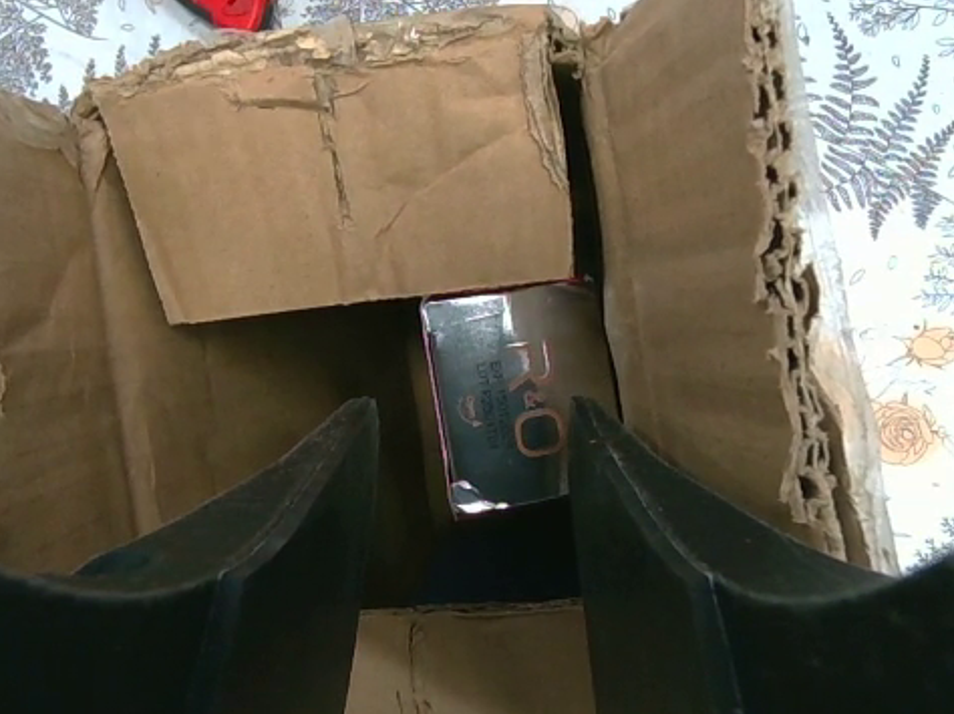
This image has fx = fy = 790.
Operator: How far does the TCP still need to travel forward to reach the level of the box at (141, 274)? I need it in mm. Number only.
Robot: 31
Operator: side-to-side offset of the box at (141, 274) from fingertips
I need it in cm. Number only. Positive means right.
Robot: -7.0
